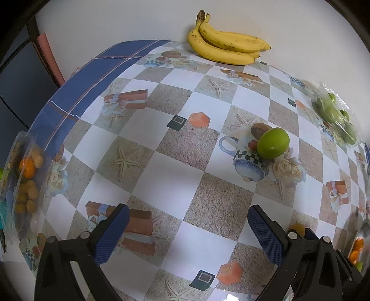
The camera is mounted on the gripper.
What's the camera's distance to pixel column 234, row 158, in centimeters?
Looks like 17.3 centimeters.
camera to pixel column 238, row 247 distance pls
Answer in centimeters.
I'd say 13.1 centimeters.
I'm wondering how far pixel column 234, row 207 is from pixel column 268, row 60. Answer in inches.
That's roughly 16.3 inches.
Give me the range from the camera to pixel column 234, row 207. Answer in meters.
I'd say 0.150 meters.
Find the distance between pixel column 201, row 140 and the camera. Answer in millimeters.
It's about 183 millimeters away.
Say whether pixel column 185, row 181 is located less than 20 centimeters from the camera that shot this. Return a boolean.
true
